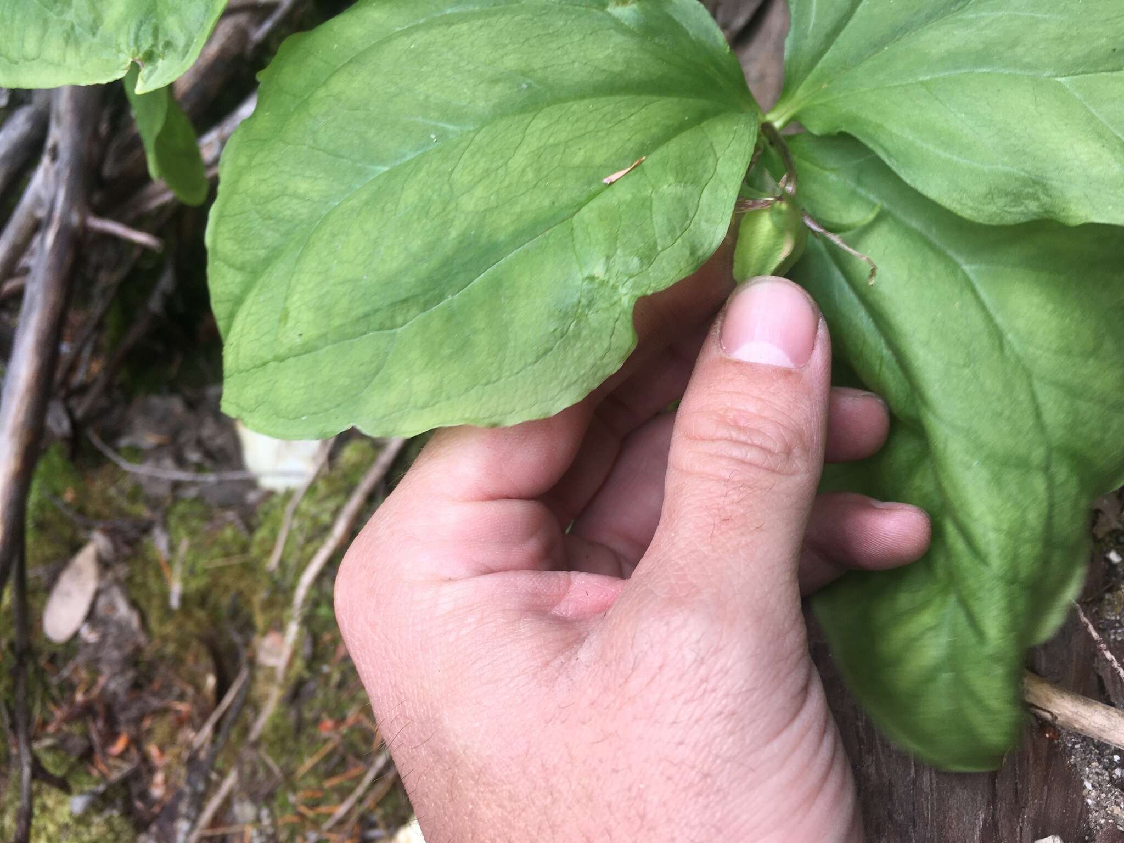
The green leaf @ (169,142) — depth?
1: 28.2 cm
2: 59.3 cm

1

